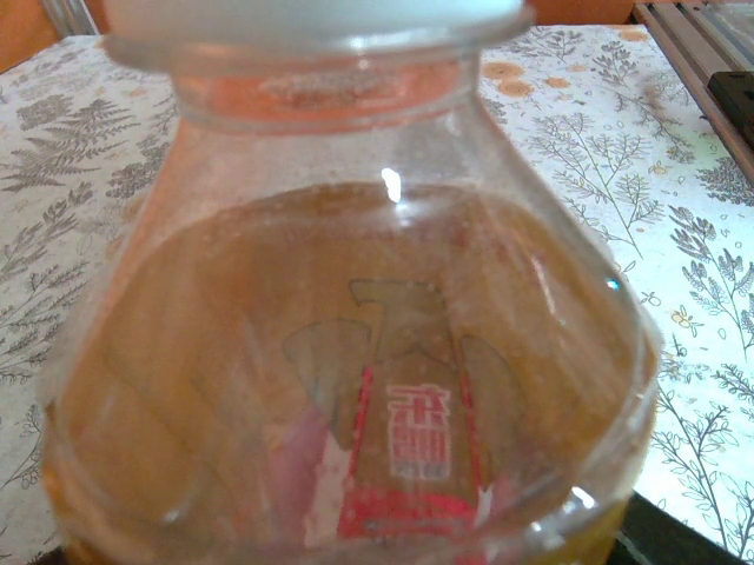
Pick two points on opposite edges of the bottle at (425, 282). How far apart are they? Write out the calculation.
Real size ≈ 29.0 cm
Opposite edges: (97, 282), (623, 282)
Apparent size = 623 - 97 = 526 px
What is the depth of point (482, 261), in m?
0.245
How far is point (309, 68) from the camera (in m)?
0.354
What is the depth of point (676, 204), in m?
0.277
